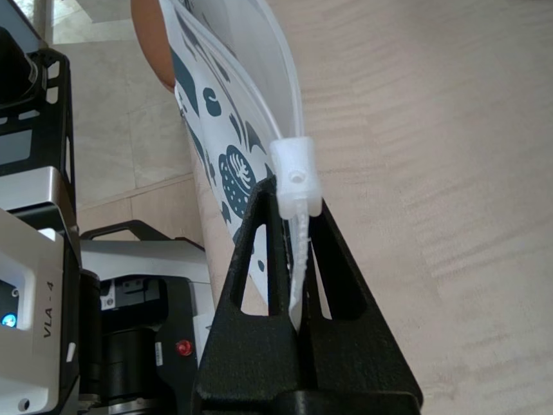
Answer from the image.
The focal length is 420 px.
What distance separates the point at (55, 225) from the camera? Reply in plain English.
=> 19.3 inches from the camera.
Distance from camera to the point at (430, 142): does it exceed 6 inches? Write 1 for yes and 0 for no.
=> 1
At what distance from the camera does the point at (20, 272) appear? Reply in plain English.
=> It's about 15.8 inches away.
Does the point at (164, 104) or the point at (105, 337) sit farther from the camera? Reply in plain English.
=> The point at (164, 104), I'd say.
